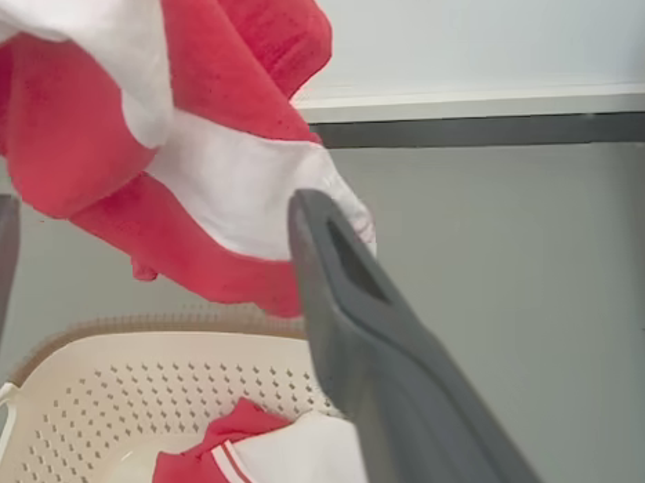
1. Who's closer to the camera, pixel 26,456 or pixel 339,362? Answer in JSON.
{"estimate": "pixel 339,362"}
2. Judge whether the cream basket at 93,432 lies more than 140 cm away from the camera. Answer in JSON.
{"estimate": false}
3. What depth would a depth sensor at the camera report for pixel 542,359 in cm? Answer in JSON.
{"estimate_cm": 62.0}
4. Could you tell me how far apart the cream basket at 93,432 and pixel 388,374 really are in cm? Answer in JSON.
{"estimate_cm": 53.7}
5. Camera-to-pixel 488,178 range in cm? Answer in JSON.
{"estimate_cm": 75.0}
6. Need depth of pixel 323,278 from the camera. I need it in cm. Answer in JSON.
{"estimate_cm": 9.9}
